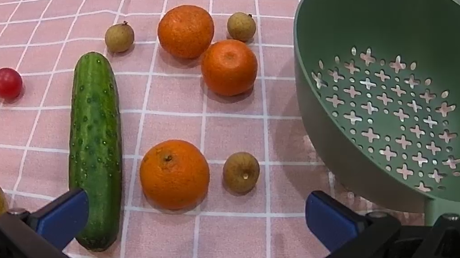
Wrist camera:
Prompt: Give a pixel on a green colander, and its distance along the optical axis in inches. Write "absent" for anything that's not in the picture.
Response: 415,89, 10.4 in

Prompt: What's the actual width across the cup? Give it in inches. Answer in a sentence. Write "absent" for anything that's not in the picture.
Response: absent

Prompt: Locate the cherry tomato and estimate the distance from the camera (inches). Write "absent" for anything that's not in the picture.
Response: 6,82, 10.2 in

